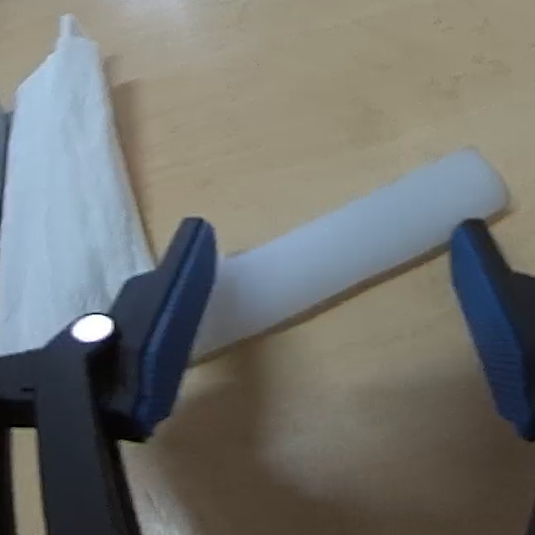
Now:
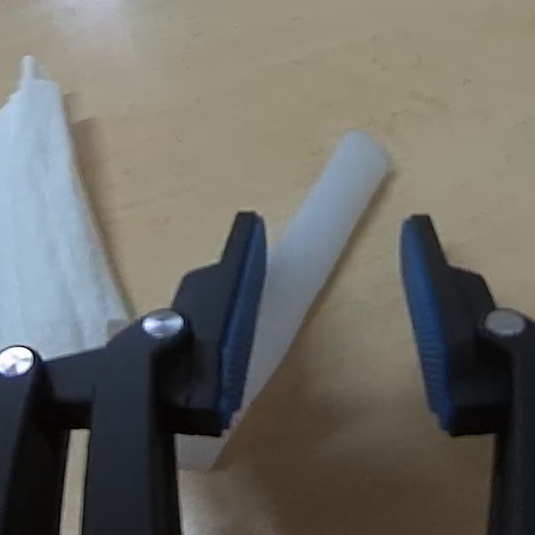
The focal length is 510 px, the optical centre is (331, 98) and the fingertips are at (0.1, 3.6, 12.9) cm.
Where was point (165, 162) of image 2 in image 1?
[210, 123]
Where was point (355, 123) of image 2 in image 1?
[414, 85]
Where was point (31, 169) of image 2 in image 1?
[66, 129]
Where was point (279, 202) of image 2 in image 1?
[332, 162]
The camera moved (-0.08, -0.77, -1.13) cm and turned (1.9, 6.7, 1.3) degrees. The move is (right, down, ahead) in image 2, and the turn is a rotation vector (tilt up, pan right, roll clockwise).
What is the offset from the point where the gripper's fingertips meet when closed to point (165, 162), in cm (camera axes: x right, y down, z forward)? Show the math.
In image 1: (210, 123)
Lens distortion: too large to triangulate
Estimated depth ≈ 17.7 cm
Right of the camera ≈ -6.0 cm
Down from the camera ≈ 2.3 cm
Offset = (right, down, depth) − fingertips = (-6.0, 2.3, 17.7) − (0.1, 3.6, 12.9) = (-6.1, -1.3, 4.8) cm
Between the fingers? no
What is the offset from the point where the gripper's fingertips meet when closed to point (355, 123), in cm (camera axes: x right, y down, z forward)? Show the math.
In image 1: (414, 85)
Lens distortion: small
Corrected for the turn = (414, 85) rotated by (-1.9, -6.7, -1.3) degrees = (354, 101)
Disparity in y = 101 − 123 = -22 px
Pixels from centre = 101 − 98 = 3 px
Depth = (focal length × move down − pixels from centre × move ahead) / disparity = (510 × (-0.77) − 3 × (-1.13)) / (-22) = (-392.7 − (-3.39)) / (-22) = -389.31 / (-22) = 17.7 cm
Right of the camera = (x − centre x) × depth / focal length = (355 − 331) × 17.7 / 510 = 0.8 cm
Down from the camera = (y − centre y) × depth / focal length = (123 − 98) × 17.7 / 510 = 0.9 cm
Offset = (right, down, depth) − fingertips = (0.8, 0.9, 17.7) − (0.1, 3.6, 12.9) = (0.7, -2.7, 4.8) cm
Between the fingers? no
